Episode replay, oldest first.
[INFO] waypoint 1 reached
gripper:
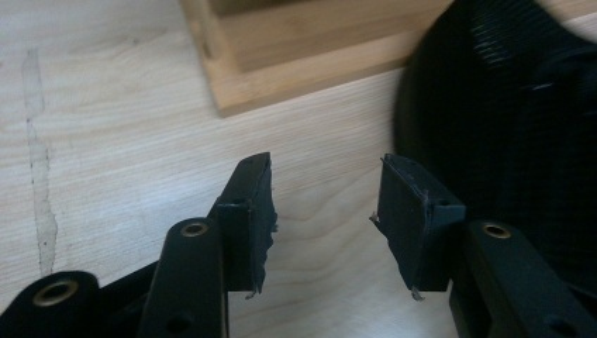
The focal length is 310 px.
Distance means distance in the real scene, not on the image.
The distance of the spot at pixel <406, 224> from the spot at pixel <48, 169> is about 17.9 cm.
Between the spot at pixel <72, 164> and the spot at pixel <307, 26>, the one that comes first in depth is the spot at pixel <72, 164>.
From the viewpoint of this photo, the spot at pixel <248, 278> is 7.7 cm away.
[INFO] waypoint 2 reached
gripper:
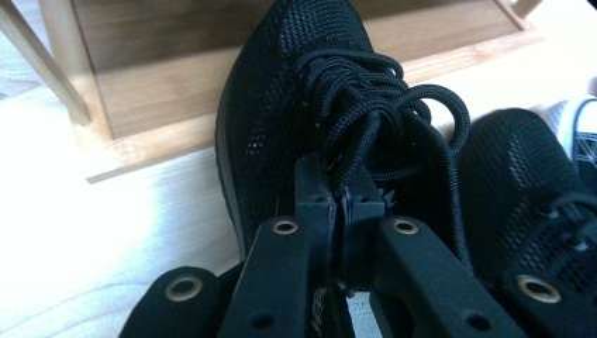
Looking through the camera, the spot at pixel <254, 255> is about 6.4 cm away.
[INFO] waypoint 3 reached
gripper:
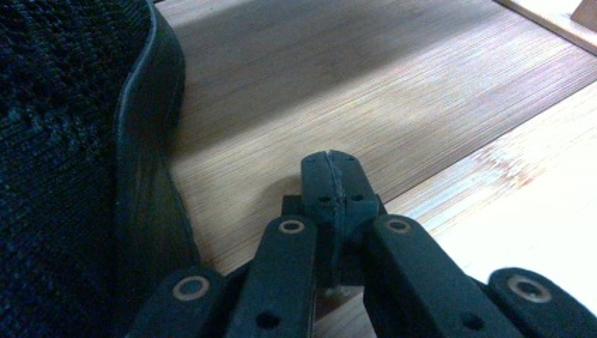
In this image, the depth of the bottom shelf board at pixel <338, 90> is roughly 14.4 cm.
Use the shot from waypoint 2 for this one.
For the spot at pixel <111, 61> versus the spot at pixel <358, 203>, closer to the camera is the spot at pixel <358, 203>.
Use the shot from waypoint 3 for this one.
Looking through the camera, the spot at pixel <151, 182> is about 9.0 cm away.
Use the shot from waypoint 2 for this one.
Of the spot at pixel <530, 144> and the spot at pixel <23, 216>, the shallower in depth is the spot at pixel <23, 216>.
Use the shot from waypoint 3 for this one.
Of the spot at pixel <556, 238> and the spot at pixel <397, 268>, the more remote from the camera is the spot at pixel <556, 238>.
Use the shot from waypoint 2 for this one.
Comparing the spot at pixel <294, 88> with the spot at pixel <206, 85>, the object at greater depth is the spot at pixel <206, 85>.
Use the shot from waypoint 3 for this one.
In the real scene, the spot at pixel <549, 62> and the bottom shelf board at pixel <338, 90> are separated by 10.2 cm, point to point.
